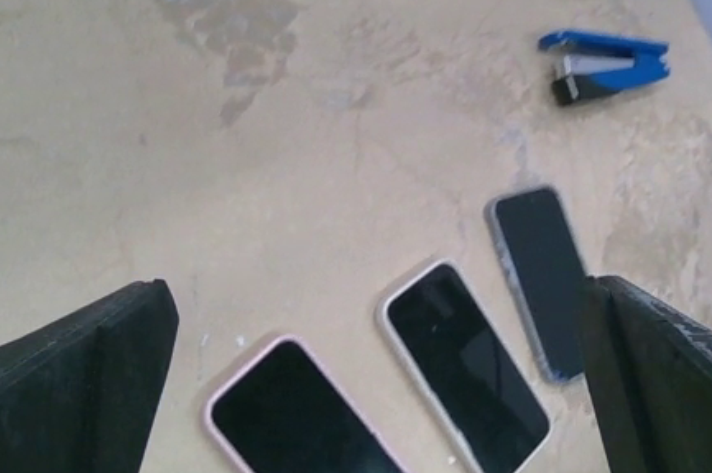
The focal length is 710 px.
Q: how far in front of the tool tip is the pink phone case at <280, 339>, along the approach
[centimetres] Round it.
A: Roughly 13 cm
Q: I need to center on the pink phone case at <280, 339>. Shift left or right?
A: Left
